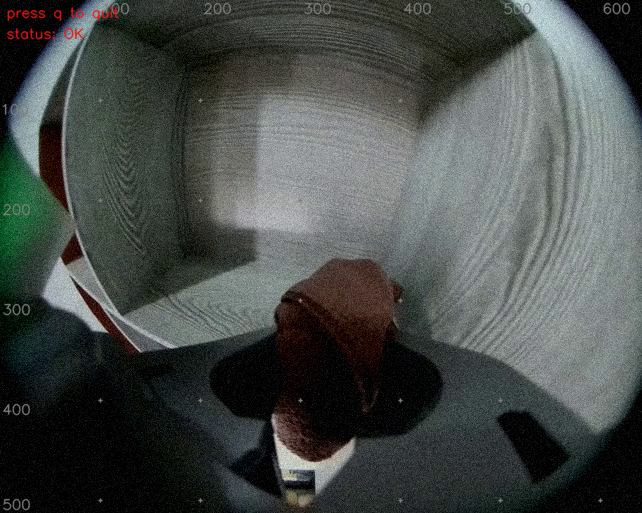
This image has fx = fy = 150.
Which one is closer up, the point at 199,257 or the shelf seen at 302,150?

The shelf seen at 302,150.

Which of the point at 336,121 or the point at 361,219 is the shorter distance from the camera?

The point at 336,121.

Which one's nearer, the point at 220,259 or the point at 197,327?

The point at 197,327.

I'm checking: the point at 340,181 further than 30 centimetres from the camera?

No.

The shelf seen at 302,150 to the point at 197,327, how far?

19.7 centimetres.

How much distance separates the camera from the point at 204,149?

12.6 centimetres.

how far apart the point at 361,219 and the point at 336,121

10.8 centimetres.

